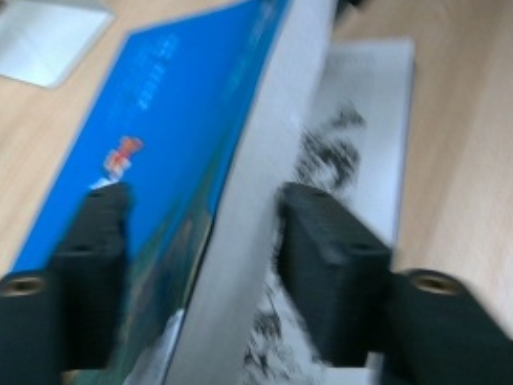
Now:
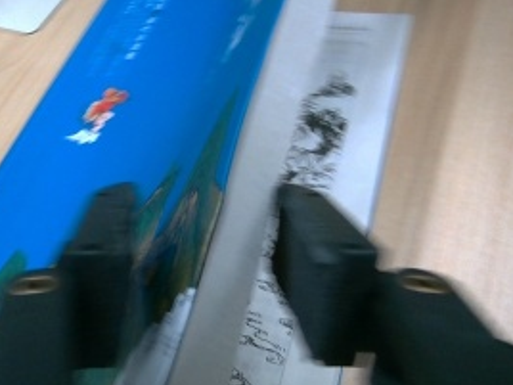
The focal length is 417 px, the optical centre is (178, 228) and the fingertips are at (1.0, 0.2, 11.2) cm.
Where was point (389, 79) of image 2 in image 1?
[399, 109]
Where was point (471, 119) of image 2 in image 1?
[488, 153]
